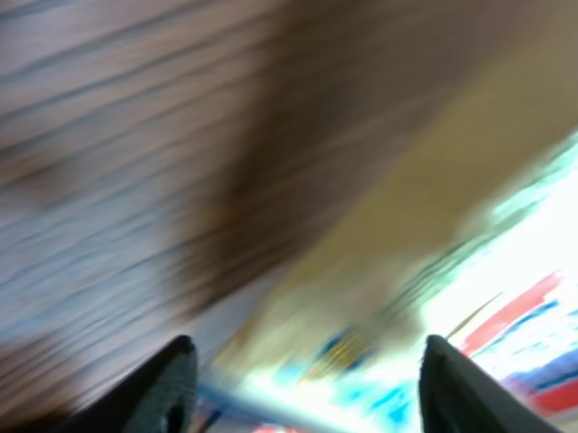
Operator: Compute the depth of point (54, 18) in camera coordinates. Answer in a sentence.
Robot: The camera depth at point (54, 18) is 86 mm.
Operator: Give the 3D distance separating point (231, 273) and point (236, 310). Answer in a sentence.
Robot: distance from point (231, 273) to point (236, 310) is roughly 22 mm
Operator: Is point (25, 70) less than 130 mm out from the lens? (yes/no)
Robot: yes
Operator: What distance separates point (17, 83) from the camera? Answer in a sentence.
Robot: Relative to the camera, point (17, 83) sits at a depth of 87 mm.
